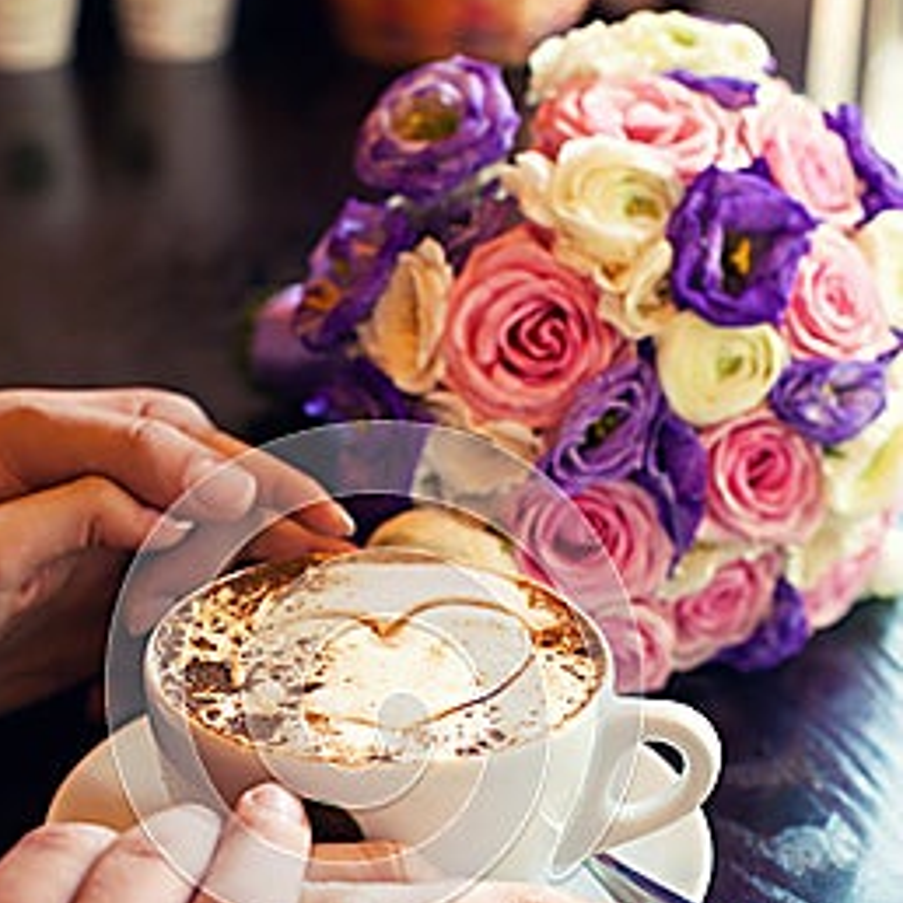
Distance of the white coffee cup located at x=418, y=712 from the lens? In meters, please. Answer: 0.82 meters
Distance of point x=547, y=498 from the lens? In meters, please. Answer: 0.93 meters
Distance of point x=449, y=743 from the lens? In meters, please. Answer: 0.81 meters
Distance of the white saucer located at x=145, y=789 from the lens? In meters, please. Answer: 0.85 meters
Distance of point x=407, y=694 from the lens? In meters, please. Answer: 0.82 meters
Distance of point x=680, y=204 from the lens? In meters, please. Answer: 0.95 meters
